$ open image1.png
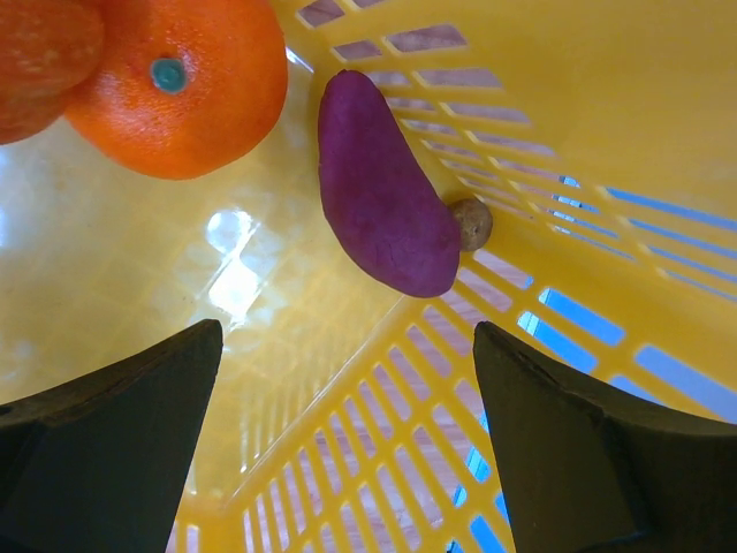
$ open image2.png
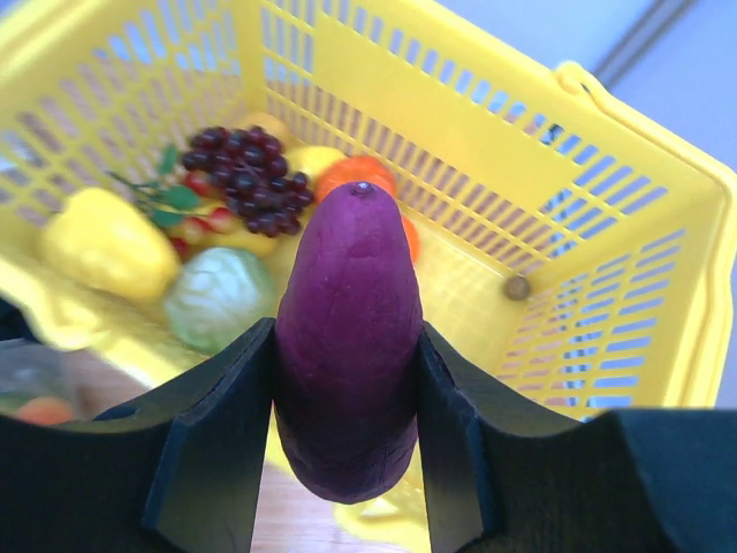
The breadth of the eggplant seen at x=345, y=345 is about 1.5in.
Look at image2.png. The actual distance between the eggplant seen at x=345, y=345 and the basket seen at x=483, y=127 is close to 12.6in.
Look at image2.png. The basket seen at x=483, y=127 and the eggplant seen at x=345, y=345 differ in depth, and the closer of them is the eggplant.
